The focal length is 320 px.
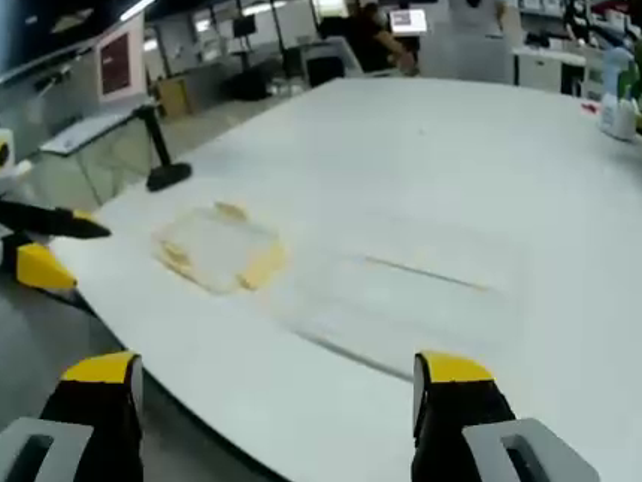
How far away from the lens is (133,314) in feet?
0.96

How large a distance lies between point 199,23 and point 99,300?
5402 mm

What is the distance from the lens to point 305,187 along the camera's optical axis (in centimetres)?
46.9

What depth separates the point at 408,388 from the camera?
21.2 centimetres

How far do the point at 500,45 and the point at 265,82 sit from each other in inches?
159.58

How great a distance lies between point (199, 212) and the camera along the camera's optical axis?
0.45 metres

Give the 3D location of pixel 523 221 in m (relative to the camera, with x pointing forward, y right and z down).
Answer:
(0.333, 0.252, -0.016)

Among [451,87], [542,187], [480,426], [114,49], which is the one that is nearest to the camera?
[480,426]

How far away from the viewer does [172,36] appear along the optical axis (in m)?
3.93

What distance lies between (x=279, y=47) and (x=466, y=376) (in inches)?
211.23

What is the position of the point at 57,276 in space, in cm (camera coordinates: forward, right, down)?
(16.2, -17.9, 3.1)

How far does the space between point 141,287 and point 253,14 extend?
525.1cm

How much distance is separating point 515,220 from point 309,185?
11.76 inches

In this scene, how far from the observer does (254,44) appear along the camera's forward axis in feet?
14.02

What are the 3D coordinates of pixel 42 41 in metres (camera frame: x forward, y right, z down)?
(2.736, -4.344, -3.123)

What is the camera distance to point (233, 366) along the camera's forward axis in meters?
0.24

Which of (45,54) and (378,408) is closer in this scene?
(378,408)

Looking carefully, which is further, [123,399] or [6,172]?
[6,172]

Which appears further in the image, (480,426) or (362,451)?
(362,451)

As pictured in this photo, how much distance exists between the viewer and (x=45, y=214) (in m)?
0.22

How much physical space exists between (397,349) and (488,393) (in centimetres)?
17.0

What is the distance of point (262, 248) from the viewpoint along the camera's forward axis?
14.26 inches

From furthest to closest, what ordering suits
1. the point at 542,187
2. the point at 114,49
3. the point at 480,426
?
the point at 114,49 → the point at 542,187 → the point at 480,426
